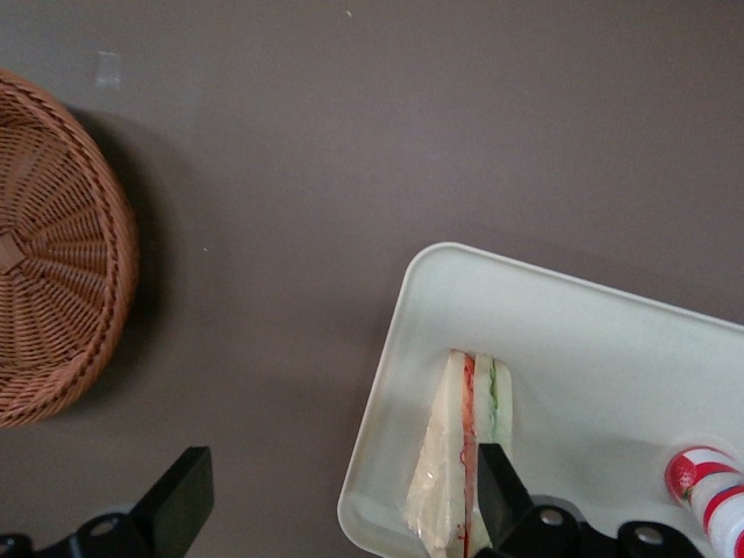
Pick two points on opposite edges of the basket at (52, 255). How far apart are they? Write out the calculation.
Actual span: about 22.3 cm
Opposite edges: (69, 113), (69, 403)
Span in pixels = 403 - 113 = 290 px
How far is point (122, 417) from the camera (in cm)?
41.3
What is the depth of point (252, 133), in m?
0.366
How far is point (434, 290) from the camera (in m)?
0.351
